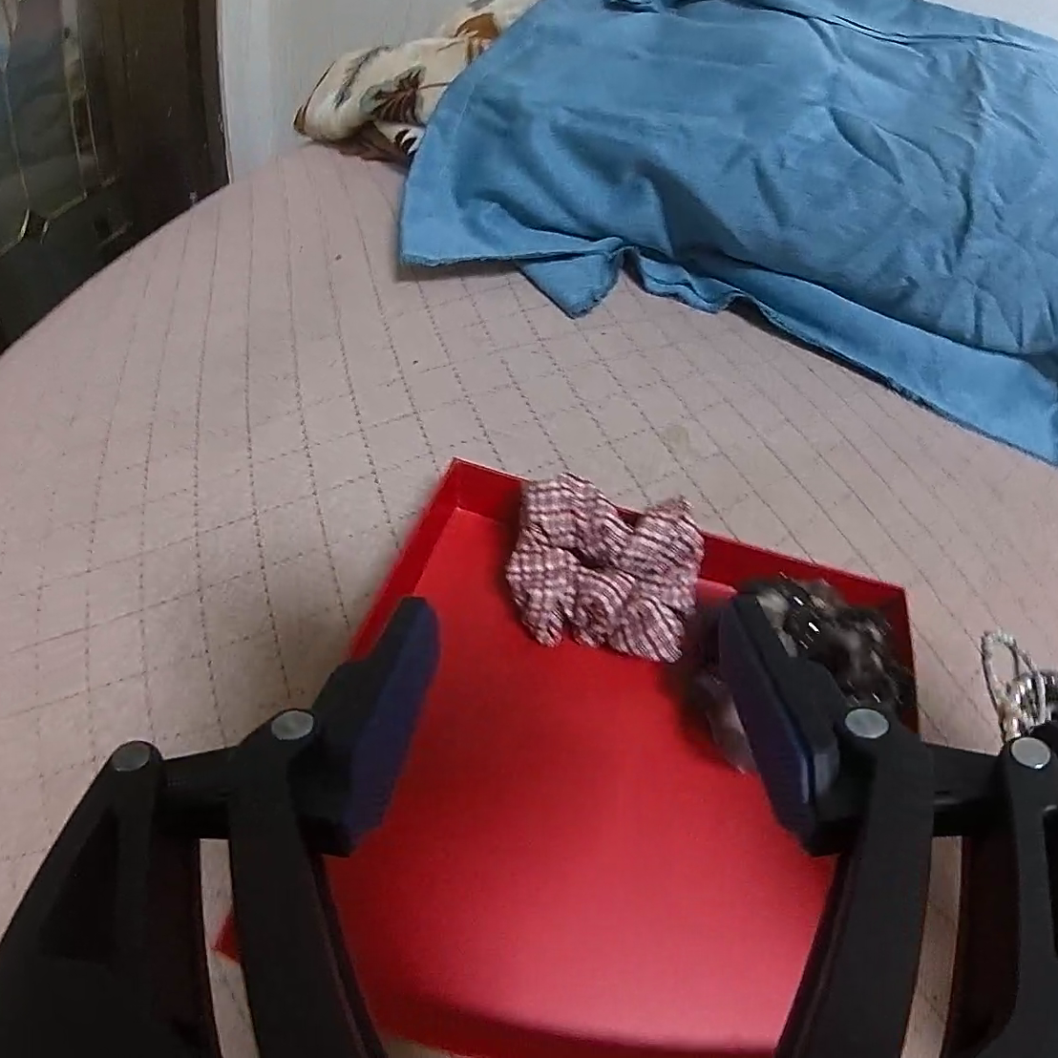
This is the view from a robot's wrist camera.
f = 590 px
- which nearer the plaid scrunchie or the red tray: red tray
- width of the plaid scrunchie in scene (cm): 8
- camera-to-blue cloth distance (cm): 40
